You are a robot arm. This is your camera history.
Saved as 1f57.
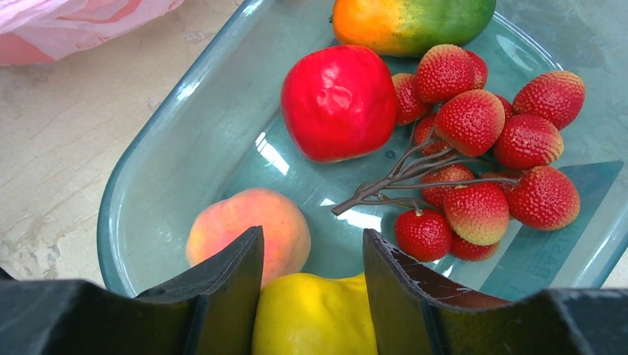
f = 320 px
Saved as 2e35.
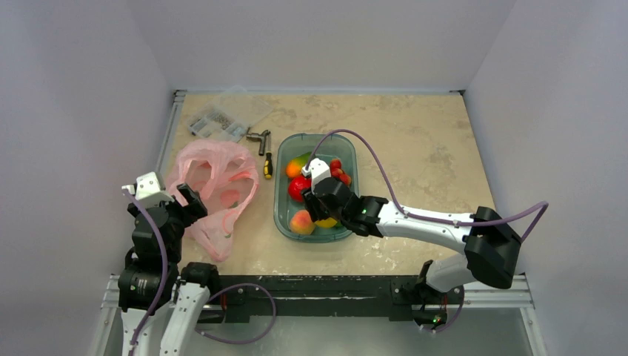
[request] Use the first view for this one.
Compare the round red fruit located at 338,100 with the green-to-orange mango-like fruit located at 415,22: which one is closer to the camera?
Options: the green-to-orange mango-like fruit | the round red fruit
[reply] the round red fruit
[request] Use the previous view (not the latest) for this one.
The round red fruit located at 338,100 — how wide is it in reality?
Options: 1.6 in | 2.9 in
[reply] 2.9 in
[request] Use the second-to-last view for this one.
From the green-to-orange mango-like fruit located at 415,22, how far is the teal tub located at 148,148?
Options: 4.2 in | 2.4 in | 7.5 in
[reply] 7.5 in
